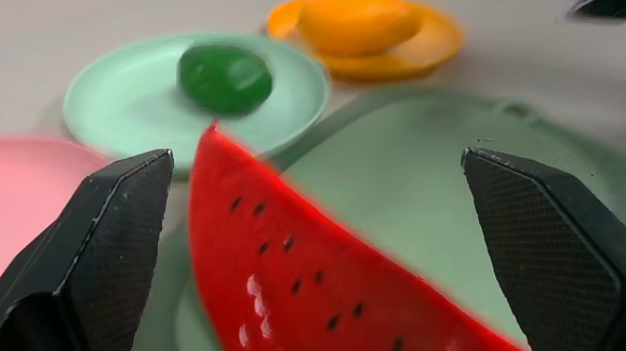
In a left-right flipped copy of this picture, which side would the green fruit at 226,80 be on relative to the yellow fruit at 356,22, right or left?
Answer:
right
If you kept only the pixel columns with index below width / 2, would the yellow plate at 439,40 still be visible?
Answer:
no
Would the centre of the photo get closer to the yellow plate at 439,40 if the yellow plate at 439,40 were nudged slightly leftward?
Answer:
yes
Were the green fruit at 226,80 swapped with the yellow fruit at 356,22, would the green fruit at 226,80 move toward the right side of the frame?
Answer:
yes
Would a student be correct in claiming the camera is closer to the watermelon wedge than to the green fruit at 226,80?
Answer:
yes
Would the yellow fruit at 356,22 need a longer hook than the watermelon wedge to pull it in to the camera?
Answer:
yes
